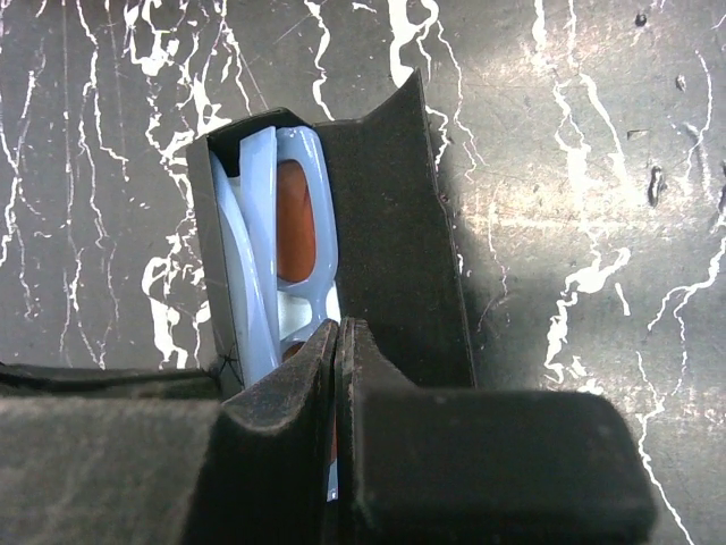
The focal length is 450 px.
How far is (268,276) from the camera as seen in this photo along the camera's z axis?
160 millimetres

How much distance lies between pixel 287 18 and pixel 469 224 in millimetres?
123

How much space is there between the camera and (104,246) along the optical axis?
236mm

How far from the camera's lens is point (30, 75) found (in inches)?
10.02

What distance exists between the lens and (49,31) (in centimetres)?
24.9

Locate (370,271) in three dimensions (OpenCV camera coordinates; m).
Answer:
(0.003, -0.002, 0.173)

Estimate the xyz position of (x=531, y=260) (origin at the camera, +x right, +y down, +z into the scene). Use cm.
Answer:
(6.2, -0.6, 16.3)

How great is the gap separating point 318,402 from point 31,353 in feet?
0.841

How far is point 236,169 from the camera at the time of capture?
17.9 cm

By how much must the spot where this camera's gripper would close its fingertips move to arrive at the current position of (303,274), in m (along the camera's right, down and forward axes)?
(-0.015, -0.018, 0.025)

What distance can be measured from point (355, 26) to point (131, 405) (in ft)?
0.627

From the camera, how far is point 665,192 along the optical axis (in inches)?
5.84

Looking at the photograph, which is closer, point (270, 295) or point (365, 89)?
point (270, 295)

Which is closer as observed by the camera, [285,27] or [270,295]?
[270,295]

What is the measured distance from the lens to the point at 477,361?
17.1cm

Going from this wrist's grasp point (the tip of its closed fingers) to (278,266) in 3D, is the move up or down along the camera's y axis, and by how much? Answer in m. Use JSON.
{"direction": "up", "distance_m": 0.021}

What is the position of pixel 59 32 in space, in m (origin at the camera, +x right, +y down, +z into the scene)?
(-0.170, -0.136, 0.246)

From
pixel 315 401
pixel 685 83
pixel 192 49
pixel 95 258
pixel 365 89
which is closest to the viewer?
pixel 315 401

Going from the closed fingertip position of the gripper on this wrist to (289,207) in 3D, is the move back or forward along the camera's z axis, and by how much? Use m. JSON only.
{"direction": "forward", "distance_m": 0.024}

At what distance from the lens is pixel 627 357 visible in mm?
153

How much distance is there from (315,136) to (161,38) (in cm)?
11.6

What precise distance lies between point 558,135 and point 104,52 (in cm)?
23.1

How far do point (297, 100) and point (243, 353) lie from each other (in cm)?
11.1

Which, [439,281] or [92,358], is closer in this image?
[439,281]

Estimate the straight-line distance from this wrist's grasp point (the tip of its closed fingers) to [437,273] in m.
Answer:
0.041

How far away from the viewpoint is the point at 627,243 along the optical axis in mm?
153

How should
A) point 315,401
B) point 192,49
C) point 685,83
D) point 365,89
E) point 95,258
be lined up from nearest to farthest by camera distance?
point 315,401 → point 685,83 → point 365,89 → point 192,49 → point 95,258
